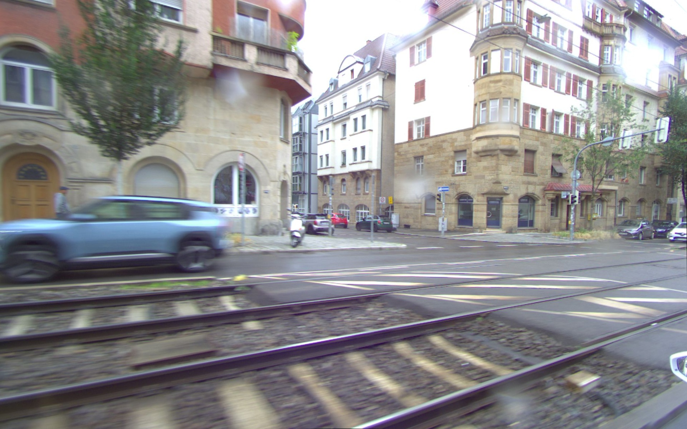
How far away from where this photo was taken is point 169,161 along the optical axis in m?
14.3

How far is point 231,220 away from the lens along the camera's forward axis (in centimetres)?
800

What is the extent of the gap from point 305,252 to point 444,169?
20.6 meters

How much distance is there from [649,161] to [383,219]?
104 feet

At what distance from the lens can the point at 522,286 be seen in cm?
687

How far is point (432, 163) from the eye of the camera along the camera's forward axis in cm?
2980

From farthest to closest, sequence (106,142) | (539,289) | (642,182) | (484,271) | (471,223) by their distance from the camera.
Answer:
(642,182)
(471,223)
(106,142)
(484,271)
(539,289)

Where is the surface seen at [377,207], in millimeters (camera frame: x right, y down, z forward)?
(3317, -995, 37414)

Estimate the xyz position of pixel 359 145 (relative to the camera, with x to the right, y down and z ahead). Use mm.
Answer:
(1480, -7603, 38784)

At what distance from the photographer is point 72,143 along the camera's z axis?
12412mm

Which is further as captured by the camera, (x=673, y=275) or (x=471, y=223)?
(x=471, y=223)

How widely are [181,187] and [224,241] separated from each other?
806 centimetres

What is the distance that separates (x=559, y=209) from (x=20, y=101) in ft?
110

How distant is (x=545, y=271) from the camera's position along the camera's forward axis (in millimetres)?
8565

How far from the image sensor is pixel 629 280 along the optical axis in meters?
7.78

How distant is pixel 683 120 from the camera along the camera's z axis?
33473 millimetres

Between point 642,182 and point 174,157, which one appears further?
point 642,182

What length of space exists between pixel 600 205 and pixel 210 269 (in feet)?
122

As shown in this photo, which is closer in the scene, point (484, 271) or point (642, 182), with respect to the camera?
point (484, 271)

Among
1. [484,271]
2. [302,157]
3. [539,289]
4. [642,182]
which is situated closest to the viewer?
[539,289]

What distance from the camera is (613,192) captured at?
3397cm

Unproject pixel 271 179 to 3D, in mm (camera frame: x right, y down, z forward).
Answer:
(-3467, -1682, 16229)

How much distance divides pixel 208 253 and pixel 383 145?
31607mm
